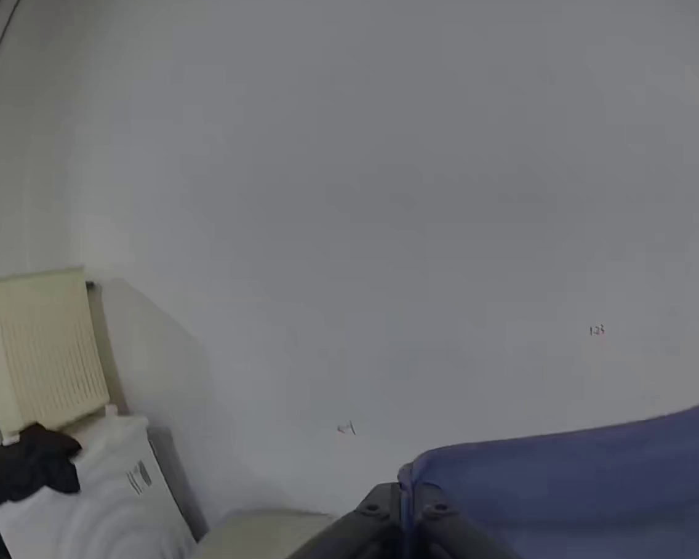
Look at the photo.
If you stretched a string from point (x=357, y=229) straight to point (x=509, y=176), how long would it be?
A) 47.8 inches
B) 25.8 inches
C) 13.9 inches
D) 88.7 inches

C

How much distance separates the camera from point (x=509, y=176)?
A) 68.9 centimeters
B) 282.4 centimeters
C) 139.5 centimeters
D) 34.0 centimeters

A

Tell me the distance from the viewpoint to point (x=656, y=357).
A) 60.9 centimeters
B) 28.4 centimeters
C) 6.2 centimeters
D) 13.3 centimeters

A

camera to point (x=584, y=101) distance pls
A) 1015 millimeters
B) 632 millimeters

B

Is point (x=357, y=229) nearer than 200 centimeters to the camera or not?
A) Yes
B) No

A

